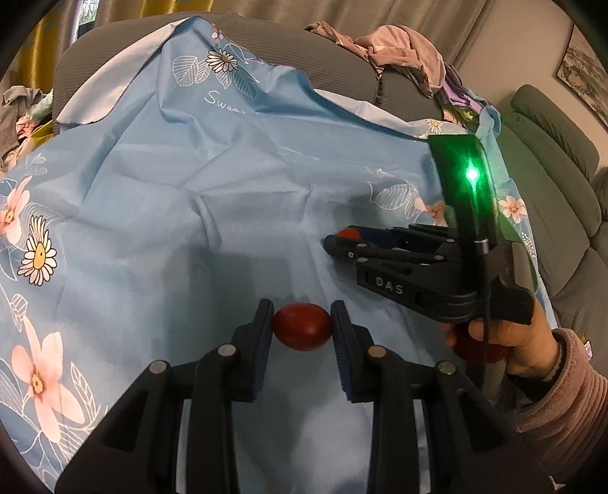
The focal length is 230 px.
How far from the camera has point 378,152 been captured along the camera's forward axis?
0.416 metres

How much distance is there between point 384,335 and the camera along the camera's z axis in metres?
0.186

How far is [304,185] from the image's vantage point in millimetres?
223

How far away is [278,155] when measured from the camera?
0.258m

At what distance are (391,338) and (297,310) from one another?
119mm

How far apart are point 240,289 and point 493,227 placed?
0.562ft

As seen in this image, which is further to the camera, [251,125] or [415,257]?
[251,125]

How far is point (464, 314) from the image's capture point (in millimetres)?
100

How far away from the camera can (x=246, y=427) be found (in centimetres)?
11.0

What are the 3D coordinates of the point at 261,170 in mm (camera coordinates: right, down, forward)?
(-44, -79, 225)

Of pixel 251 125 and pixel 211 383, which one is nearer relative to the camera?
pixel 211 383

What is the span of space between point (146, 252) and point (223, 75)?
376 millimetres

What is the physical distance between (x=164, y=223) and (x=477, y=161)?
19.9 cm

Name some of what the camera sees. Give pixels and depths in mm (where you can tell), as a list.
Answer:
- green sofa (551,160)
- dark red oval fruit (303,331): 106 mm
- pink sleeve (579,396)
- blue flowered cloth (190,190)

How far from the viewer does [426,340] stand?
194mm

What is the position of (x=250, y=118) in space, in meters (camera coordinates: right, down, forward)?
(-0.095, -0.224, 0.351)

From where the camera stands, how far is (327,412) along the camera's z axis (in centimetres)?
13.2

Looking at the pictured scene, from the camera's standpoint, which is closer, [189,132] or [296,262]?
[296,262]
